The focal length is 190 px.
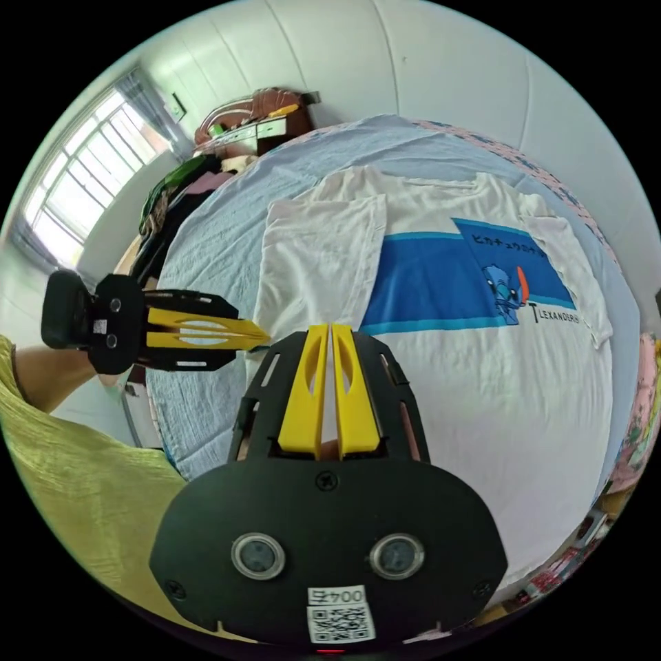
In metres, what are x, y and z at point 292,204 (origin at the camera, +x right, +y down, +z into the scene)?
(-0.068, -0.225, 0.282)

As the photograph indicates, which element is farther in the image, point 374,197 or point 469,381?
point 374,197

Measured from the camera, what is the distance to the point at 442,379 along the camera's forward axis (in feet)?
0.554

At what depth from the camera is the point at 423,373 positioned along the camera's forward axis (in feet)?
0.573

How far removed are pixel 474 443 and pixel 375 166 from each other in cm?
48.5

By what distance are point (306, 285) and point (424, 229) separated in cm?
17.8

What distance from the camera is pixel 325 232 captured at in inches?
9.96

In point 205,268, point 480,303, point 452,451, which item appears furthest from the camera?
point 205,268

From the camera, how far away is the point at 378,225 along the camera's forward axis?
0.765 ft

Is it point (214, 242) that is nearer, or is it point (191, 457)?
point (191, 457)

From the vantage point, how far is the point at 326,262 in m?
0.235

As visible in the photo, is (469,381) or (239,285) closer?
(469,381)

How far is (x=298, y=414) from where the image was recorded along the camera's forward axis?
68mm

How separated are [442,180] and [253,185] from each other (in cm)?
43.1

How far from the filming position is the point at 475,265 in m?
0.194

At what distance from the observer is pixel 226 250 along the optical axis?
300 millimetres

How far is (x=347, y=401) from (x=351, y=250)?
0.208m

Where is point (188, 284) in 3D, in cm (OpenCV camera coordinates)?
(-27.5, -9.9, 30.0)

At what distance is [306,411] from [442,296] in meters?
0.195

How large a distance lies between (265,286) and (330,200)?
18.6 cm

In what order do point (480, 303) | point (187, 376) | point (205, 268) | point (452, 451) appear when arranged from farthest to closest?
point (205, 268) → point (187, 376) → point (480, 303) → point (452, 451)

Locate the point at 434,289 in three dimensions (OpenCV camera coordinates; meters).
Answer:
(0.115, -0.053, 0.197)

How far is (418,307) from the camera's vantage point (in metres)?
0.195
